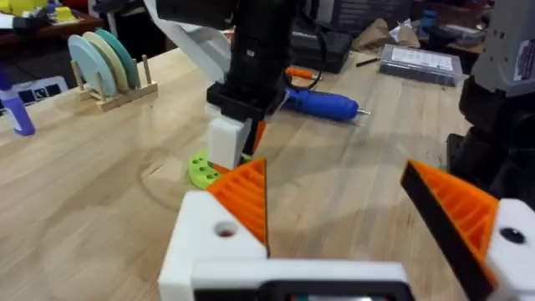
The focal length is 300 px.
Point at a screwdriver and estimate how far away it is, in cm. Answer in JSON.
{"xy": [335, 107], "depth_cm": 55.4}
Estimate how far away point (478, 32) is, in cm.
139.9
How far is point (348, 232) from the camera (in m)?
0.366
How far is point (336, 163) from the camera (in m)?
0.474
